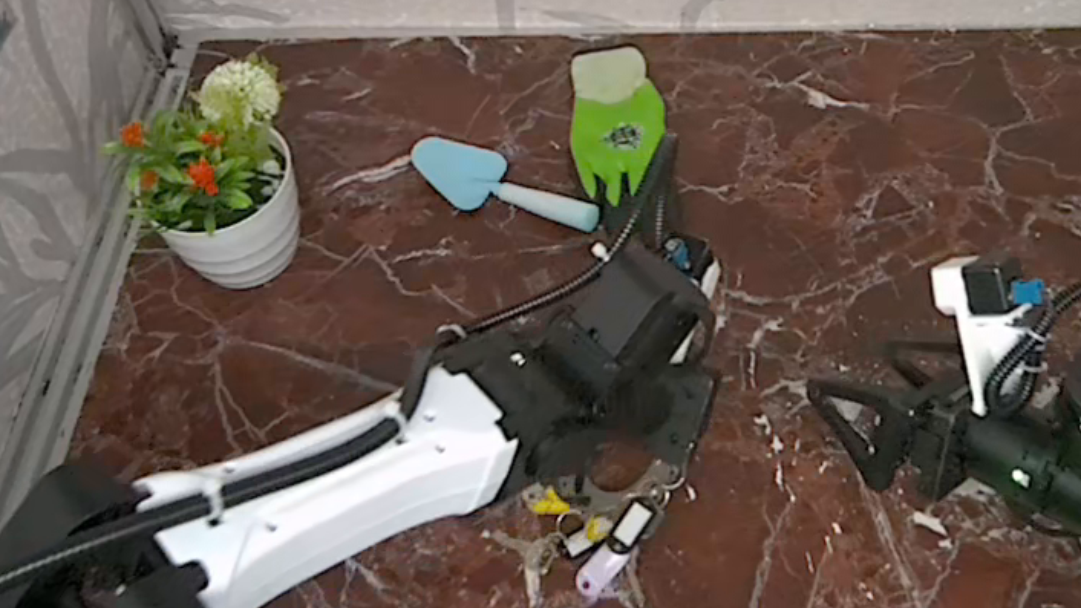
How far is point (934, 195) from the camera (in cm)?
110.0
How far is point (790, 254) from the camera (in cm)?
105.6
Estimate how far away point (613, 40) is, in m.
1.232
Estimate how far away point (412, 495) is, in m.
0.533
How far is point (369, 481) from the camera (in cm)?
51.8
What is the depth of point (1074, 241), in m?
1.070
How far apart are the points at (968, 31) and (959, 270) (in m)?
0.617
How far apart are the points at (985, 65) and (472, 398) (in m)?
0.806
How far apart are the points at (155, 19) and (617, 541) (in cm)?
78.0
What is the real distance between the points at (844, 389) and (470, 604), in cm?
35.5
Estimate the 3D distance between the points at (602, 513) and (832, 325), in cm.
27.5
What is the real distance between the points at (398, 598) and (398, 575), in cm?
1.7
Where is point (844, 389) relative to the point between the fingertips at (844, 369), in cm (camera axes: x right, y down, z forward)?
-1.0, 0.0, -6.0
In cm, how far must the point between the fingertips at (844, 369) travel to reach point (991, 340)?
11.4
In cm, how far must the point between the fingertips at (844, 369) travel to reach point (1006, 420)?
11.9
